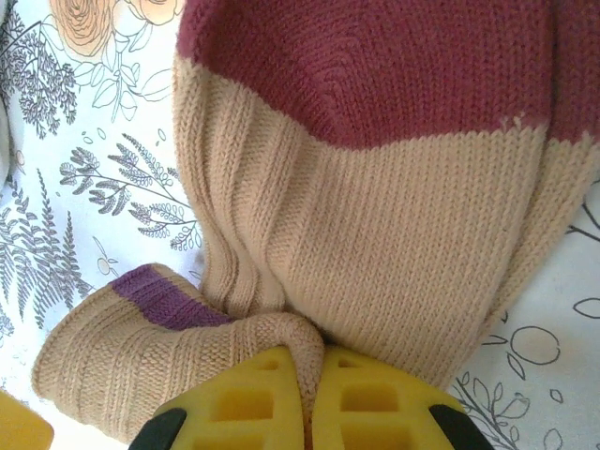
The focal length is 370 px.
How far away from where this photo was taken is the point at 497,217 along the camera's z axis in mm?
65

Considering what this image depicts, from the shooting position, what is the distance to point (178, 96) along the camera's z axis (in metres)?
0.071

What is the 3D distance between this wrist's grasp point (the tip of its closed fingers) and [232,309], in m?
0.025

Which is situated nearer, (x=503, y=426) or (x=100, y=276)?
(x=503, y=426)

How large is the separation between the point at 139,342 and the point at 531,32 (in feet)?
0.328

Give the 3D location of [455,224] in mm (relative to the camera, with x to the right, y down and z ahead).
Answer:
(28, 0, 68)

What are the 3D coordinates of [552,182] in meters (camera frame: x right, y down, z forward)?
(0.044, -0.007, 0.064)

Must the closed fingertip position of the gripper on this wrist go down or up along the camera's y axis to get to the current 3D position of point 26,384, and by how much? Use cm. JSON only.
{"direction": "down", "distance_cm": 7.3}

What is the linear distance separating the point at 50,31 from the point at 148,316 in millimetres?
123

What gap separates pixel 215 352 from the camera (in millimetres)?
83

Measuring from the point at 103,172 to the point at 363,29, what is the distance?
0.120 m

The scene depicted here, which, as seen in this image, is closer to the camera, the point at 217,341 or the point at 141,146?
the point at 217,341

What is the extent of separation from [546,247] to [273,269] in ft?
0.182

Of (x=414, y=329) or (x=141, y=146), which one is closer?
(x=414, y=329)

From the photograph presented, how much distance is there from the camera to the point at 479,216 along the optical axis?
66 millimetres

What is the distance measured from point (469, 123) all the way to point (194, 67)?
50mm

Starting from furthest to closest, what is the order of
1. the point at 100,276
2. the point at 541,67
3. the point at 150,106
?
the point at 100,276 > the point at 150,106 > the point at 541,67

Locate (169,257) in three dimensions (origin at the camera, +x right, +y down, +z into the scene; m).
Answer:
(-0.049, 0.012, 0.135)

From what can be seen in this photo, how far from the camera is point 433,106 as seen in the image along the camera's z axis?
0.212 feet

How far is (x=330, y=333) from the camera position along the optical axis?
0.085m

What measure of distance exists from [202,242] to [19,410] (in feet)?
0.218

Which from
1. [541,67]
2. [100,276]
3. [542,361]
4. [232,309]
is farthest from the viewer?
[100,276]

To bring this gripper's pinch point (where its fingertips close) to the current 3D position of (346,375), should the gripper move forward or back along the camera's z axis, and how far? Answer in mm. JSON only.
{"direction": "back", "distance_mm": 19}

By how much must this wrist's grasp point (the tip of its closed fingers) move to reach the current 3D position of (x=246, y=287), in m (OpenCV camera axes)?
(-0.016, -0.019, 0.002)

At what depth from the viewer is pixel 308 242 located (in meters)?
0.078

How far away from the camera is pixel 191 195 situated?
3.25 inches

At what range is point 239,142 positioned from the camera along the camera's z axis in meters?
0.074
